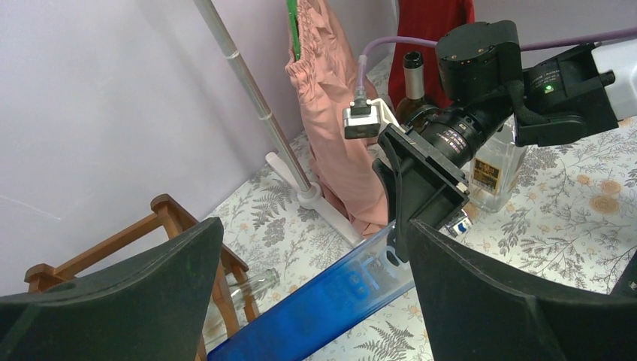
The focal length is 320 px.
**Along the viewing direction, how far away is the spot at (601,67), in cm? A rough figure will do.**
28 cm.

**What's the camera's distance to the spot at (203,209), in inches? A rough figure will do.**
31 in.

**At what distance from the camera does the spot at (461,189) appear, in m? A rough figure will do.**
0.31 m.

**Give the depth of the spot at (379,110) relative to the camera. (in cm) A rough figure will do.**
35 cm.

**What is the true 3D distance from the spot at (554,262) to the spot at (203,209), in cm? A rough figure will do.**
72 cm.

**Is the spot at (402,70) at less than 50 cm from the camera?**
No.

